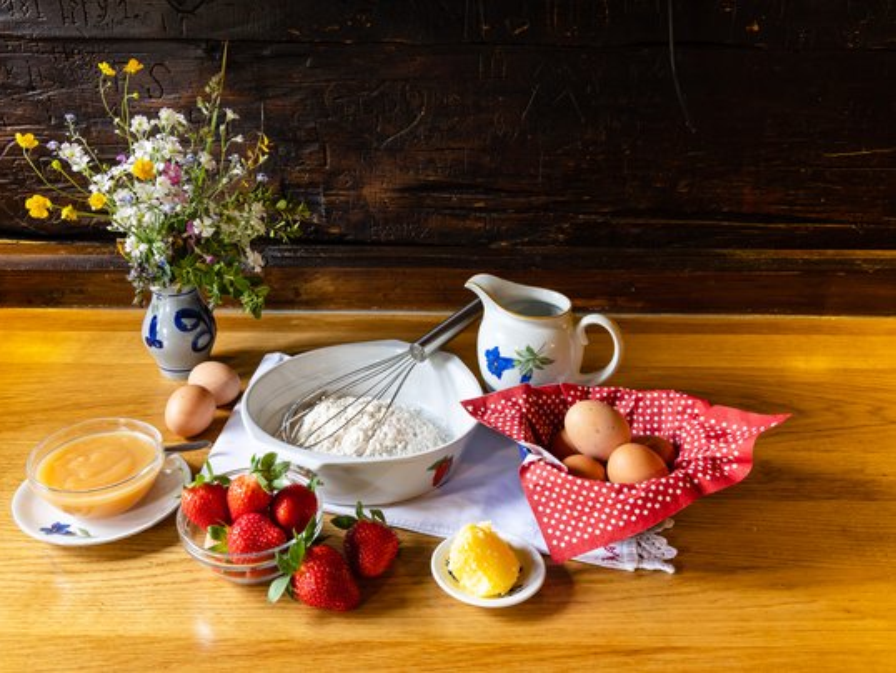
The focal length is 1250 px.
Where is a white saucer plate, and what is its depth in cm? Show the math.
Pixel: (104, 528)
Edge pixels: (19, 527), (189, 482)
Apparent span = sqrt((189 - 19)**2 + (527 - 482)**2) = 176 px
Real span ~ 14.7 cm
Depth = focal length * real span / apparent span = 1250 * 14.7 / 176 = 104.4 cm
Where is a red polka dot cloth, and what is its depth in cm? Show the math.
Pixel: (603, 500)
Edge pixels: (523, 463), (786, 417)
Apparent span = sqrt((786 - 523)**2 + (463 - 417)**2) = 267 px
Real span ~ 21.7 cm
Depth = focal length * real span / apparent span = 1250 * 21.7 / 267 = 101.6 cm
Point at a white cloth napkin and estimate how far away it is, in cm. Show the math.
Pixel: (462, 493)
Edge pixels: (222, 430), (675, 553)
Apparent span = sqrt((675 - 222)**2 + (553 - 430)**2) = 469 px
Real span ~ 40.3 cm
Depth = focal length * real span / apparent span = 1250 * 40.3 / 469 = 107.4 cm
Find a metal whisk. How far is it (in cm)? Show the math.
Pixel: (370, 383)
Edge pixels: (283, 440), (482, 309)
Apparent span = sqrt((482 - 283)**2 + (440 - 309)**2) = 238 px
Real span ~ 22.8 cm
Depth = focal length * real span / apparent span = 1250 * 22.8 / 238 = 119.7 cm
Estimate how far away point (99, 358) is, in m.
1.305
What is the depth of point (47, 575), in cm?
100.2
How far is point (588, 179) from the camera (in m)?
1.389
